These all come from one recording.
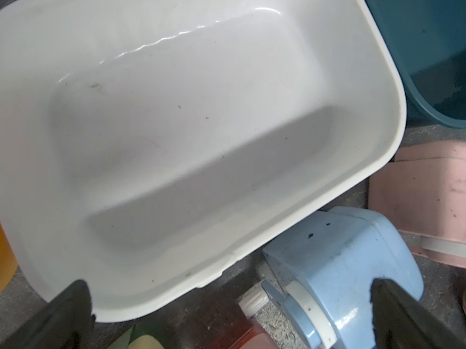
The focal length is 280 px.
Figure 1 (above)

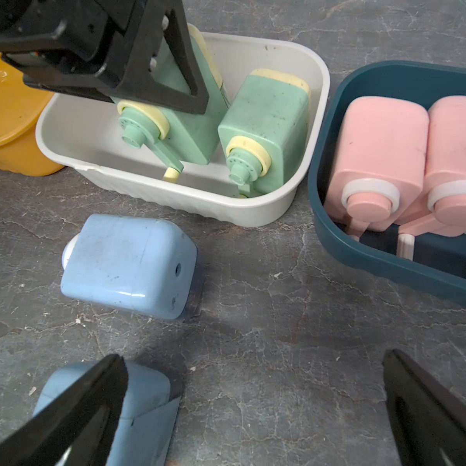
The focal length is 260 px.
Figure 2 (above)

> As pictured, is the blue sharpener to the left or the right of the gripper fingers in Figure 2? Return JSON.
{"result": "left"}
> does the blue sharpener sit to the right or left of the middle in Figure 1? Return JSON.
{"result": "right"}
